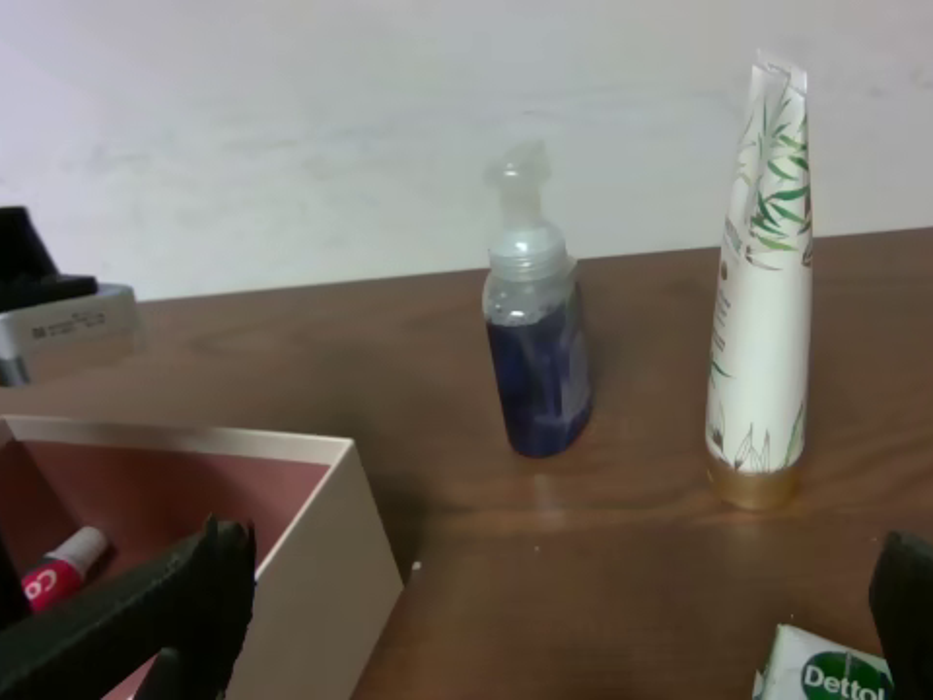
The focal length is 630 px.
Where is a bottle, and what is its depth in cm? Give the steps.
Location: (533, 310)
Opposite edges: (482, 306), (578, 293)
Size in the image = √((578 - 482)² + (306 - 293)²) = 97 px
True size ≈ 5.4 cm
Depth = focal length × true size / size in the image = 630 × 5.4 / 97 = 35.1 cm
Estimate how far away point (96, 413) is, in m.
0.464
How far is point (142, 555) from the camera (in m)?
0.324
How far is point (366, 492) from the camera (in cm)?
26.0
